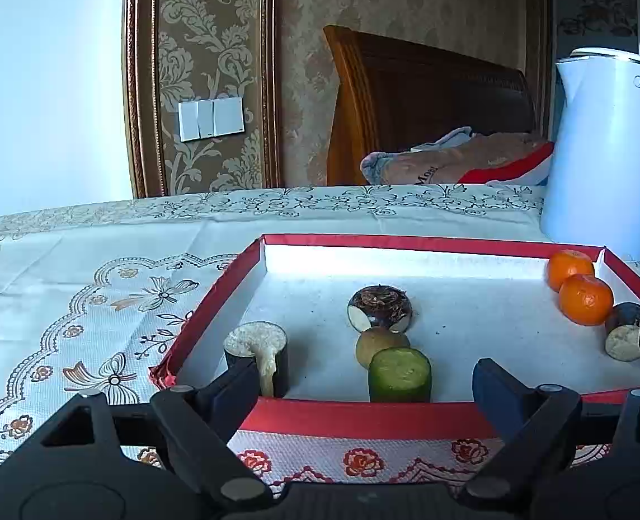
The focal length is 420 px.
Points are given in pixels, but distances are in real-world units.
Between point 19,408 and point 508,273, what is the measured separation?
1.270 ft

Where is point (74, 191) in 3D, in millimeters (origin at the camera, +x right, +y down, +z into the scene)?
(-540, -149, 793)

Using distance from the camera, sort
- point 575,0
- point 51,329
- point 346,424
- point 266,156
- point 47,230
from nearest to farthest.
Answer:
point 346,424 → point 51,329 → point 47,230 → point 266,156 → point 575,0

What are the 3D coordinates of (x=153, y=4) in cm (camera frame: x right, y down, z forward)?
(-37.2, -54.1, 72.7)

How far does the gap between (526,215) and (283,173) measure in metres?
0.82

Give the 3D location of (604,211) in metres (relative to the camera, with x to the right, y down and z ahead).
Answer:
(0.303, -0.054, 0.373)

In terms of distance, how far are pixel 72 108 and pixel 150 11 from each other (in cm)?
26.1

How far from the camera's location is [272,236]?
357 millimetres

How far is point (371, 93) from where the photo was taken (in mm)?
1214

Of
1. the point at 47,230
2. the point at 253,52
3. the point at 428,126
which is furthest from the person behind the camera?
the point at 428,126

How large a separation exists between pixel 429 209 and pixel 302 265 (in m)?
0.24

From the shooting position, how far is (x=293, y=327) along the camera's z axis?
289 millimetres

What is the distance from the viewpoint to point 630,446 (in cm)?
5.8

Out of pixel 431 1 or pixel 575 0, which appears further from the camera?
pixel 575 0

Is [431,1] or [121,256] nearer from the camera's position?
[121,256]

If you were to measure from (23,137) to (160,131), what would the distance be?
12.50 inches

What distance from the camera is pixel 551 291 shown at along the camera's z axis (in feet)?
1.03

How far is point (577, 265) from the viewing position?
0.965 ft

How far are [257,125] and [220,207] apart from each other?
1.777 feet

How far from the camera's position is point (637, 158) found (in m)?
0.34

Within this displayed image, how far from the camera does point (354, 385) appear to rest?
0.23m

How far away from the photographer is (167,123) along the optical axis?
0.85m

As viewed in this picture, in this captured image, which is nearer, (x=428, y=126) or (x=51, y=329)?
(x=51, y=329)
